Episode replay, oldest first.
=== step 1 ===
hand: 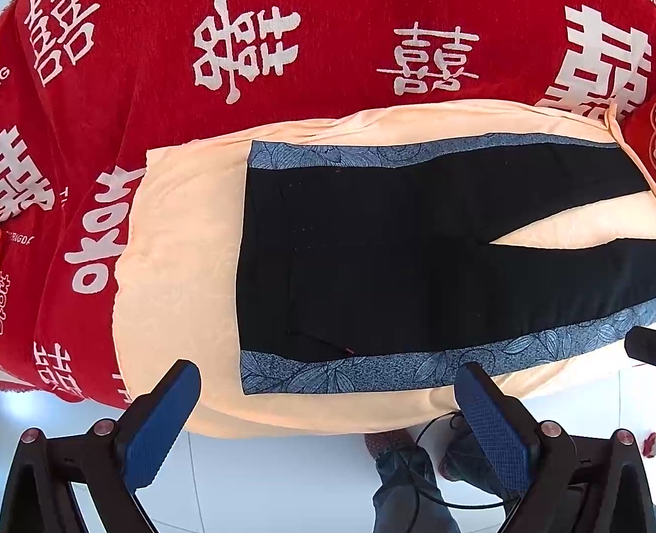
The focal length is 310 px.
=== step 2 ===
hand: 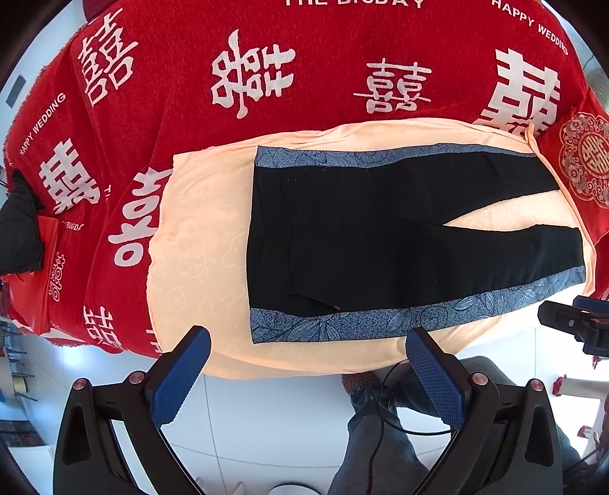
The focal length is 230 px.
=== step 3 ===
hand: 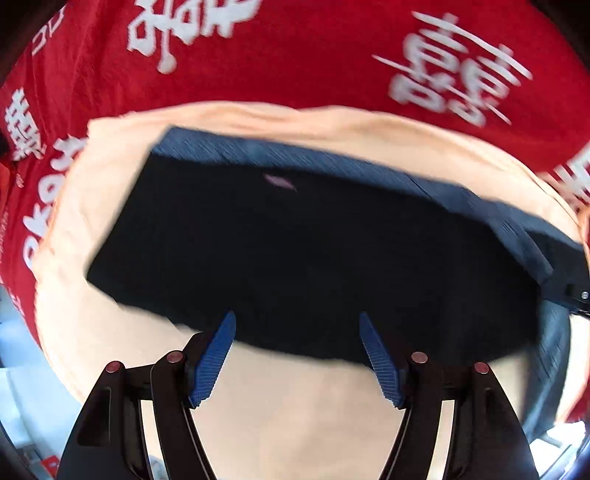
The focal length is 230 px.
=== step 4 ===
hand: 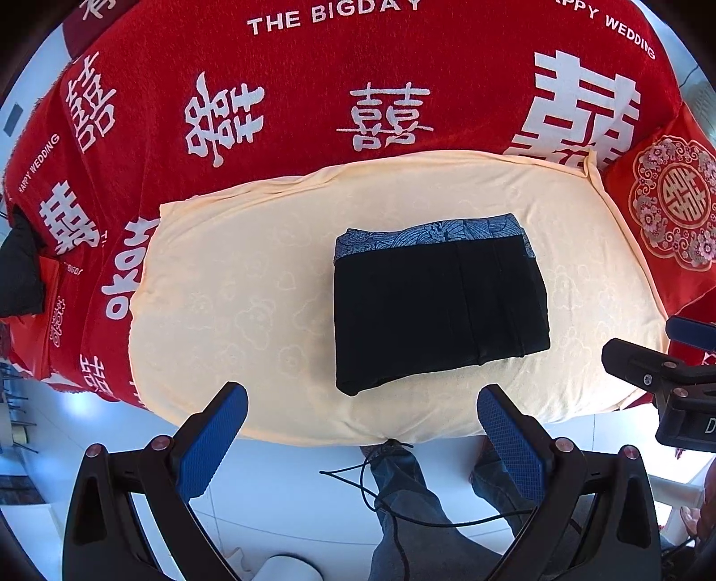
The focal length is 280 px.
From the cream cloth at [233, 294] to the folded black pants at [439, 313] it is 33.9 cm.
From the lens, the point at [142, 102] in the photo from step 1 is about 43.0 cm away.
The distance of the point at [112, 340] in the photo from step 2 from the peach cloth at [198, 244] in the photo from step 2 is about 38.8 cm.
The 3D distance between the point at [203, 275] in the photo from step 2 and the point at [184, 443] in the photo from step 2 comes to 92.7 cm.
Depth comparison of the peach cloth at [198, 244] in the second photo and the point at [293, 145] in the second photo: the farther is the point at [293, 145] in the second photo.
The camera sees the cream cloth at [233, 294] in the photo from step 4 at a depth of 44.5 cm.
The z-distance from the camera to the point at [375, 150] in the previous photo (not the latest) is 23.3 cm.
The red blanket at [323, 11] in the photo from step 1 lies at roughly 36.6 cm from the camera.
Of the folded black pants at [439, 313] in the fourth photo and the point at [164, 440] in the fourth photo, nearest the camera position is the point at [164, 440] in the fourth photo.
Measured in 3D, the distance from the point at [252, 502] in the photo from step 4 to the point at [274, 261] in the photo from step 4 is 89.7 cm.
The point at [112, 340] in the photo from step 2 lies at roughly 43.2 cm from the camera.
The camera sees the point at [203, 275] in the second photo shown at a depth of 39.3 cm.
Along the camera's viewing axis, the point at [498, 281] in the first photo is 33.2 cm out.
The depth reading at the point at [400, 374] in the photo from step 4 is 34.9 cm.
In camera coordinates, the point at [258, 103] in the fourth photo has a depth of 39.1 cm.
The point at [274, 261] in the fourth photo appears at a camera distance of 46.1 cm.
